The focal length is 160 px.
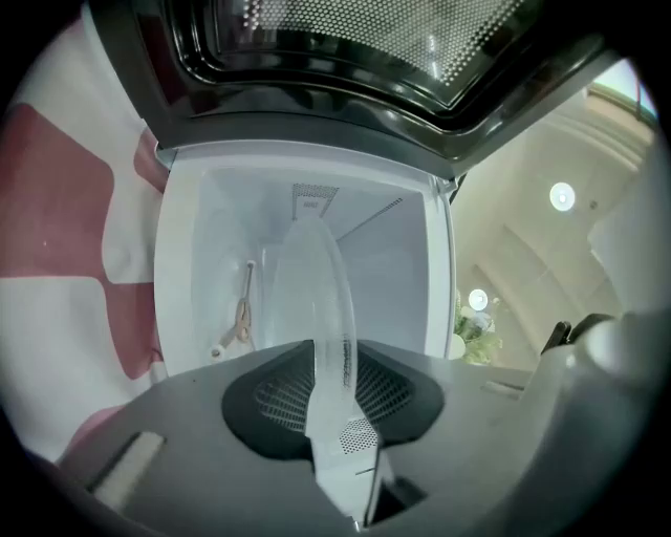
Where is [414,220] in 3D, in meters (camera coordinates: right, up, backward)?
(0.075, 0.042, -0.133)

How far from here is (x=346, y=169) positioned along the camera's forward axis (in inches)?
4.05

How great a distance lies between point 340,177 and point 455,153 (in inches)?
3.46

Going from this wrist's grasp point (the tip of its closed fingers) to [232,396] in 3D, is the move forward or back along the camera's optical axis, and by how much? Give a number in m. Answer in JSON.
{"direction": "back", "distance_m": 0.064}

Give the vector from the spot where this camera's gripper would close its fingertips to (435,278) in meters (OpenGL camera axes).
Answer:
(0.079, 0.043, -0.010)

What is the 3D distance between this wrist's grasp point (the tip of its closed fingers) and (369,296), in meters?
0.125

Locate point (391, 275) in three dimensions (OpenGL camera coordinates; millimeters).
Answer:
(67, -10, -174)

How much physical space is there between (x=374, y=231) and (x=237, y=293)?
19.8 centimetres

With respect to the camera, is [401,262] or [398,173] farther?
[401,262]

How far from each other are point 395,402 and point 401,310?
4.12 inches

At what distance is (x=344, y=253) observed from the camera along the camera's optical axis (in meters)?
0.330

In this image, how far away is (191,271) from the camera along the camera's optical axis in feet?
0.253

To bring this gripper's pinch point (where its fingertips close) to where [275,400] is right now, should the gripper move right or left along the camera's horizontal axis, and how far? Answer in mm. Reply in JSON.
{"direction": "left", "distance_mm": 38}

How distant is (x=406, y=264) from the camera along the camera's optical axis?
0.149 meters

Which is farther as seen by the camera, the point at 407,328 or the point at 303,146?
the point at 407,328

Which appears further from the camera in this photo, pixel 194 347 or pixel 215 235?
pixel 215 235

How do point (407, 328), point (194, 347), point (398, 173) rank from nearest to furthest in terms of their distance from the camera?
1. point (194, 347)
2. point (398, 173)
3. point (407, 328)

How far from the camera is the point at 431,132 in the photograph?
0.070 m

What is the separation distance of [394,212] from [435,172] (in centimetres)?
6.0

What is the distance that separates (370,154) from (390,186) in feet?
0.104

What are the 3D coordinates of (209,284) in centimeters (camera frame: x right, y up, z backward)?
(-9.9, -1.5, -10.8)

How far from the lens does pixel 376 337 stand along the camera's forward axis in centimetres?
19.9

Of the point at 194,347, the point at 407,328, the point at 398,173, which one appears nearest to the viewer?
the point at 194,347

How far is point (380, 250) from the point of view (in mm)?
198

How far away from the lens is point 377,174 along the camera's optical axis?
0.358 feet

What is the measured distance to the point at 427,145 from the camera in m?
0.080

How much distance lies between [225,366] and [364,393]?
0.084 metres
